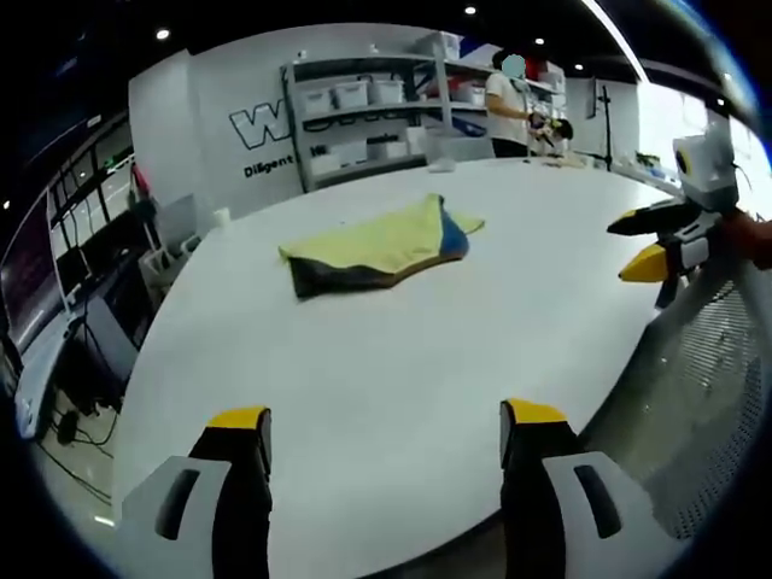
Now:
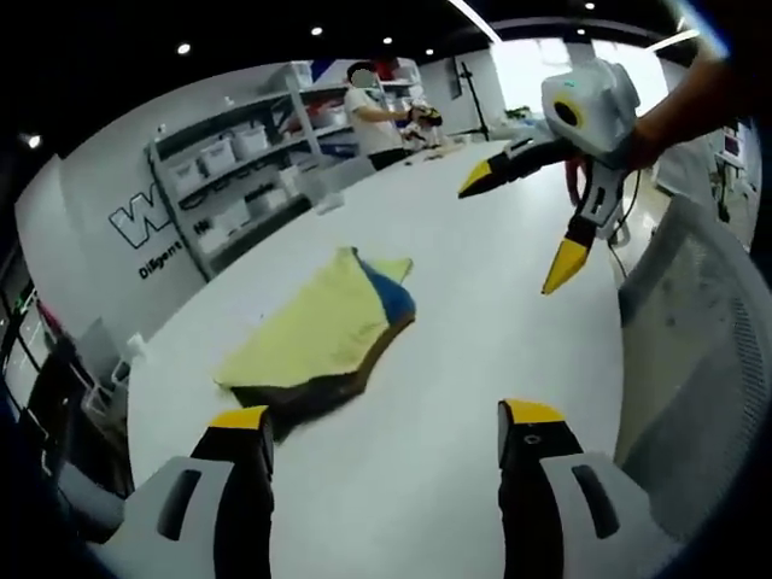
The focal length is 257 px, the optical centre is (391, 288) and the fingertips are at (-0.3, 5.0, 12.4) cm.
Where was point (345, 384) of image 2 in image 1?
[380, 278]
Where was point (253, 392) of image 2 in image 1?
[305, 263]
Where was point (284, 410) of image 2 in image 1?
[321, 279]
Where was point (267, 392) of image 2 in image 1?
[315, 266]
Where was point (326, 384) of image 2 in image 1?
[365, 272]
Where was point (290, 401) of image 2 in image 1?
[330, 273]
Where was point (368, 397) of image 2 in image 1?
[395, 294]
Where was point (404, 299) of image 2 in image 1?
[461, 243]
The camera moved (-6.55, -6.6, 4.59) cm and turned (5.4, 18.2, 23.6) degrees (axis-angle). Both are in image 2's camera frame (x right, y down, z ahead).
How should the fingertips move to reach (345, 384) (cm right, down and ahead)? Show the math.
Same point in image 1: (380, 278)
Lens distortion: too large to triangulate
Depth ≈ 28.2 cm
Right of the camera ≈ -5.4 cm
Down from the camera ≈ 11.1 cm
From the fingertips = (right, down, depth) − fingertips = (-5.4, 11.1, 28.2) − (-0.3, 5.0, 12.4) = (-5.1, 6.1, 15.8) cm
Would the fingertips close on that exact spot? no
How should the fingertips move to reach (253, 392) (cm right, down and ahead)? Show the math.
Same point in image 1: (305, 263)
Lens distortion: too large to triangulate
Depth ≈ 29.3 cm
Right of the camera ≈ -18.7 cm
Down from the camera ≈ 14.2 cm
From the fingertips = (right, down, depth) − fingertips = (-18.7, 14.2, 29.3) − (-0.3, 5.0, 12.4) = (-18.4, 9.2, 16.9) cm
Would the fingertips close on that exact spot? no
